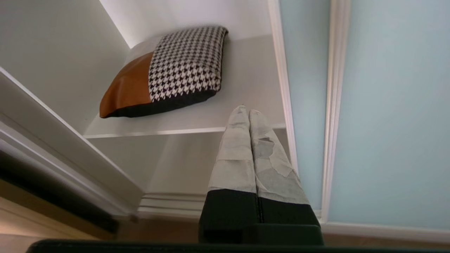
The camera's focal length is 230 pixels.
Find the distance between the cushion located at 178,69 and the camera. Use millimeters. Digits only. 663
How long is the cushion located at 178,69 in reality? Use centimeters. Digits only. 36.1
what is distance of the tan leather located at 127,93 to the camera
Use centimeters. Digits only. 69.4
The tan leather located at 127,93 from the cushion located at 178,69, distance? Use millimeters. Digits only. 179
